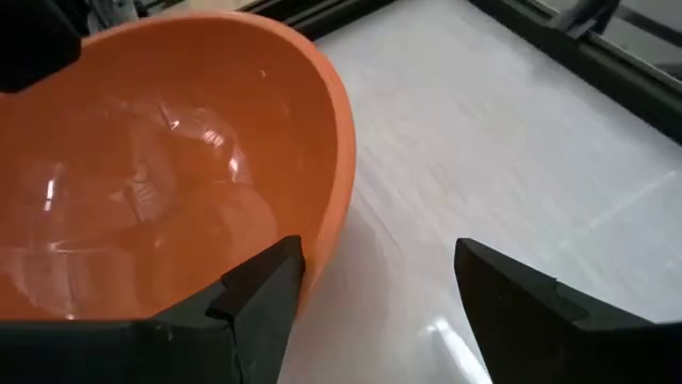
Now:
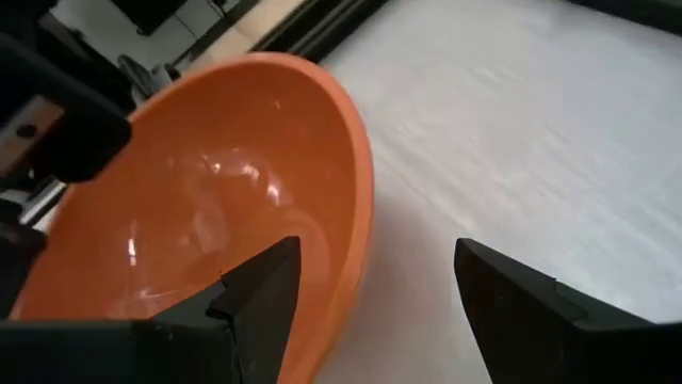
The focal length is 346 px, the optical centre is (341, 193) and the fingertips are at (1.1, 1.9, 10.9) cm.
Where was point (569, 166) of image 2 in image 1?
[524, 207]
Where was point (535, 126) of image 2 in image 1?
[501, 163]
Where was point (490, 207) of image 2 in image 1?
[444, 226]
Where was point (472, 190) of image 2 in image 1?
[431, 207]
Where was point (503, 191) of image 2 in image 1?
[460, 215]
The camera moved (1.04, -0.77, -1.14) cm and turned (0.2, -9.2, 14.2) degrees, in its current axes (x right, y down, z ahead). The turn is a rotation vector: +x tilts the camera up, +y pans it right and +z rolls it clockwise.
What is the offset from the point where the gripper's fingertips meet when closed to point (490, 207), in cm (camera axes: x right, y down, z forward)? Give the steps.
Same point in image 1: (444, 226)
Lens distortion: small
Without the rotation = (444, 226) rotated by (-0.2, 9.2, -14.2) degrees = (513, 194)
Disparity in x = 513 − 490 = 23 px
Pixels from centre = 513 − 341 = 172 px
Depth = (focal length × move right − pixels from centre × move ahead) ÷ disparity = (346 × 1.04 − 172 × (-1.14)) ÷ 23 = (359.84 − (-196.08)) ÷ 23 = 555.92 ÷ 23 = 24.2 cm
Right of the camera = (x − centre x) × depth ÷ focal length = (490 − 341) × 24.2 ÷ 346 = 10.4 cm
Down from the camera = (y − centre y) × depth ÷ focal length = (207 − 193) × 24.2 ÷ 346 = 1.0 cm
Offset = (right, down, depth) − fingertips = (10.4, 1.0, 24.2) − (1.1, 1.9, 10.9) = (9.3, -0.9, 13.3) cm
Between the fingers? no
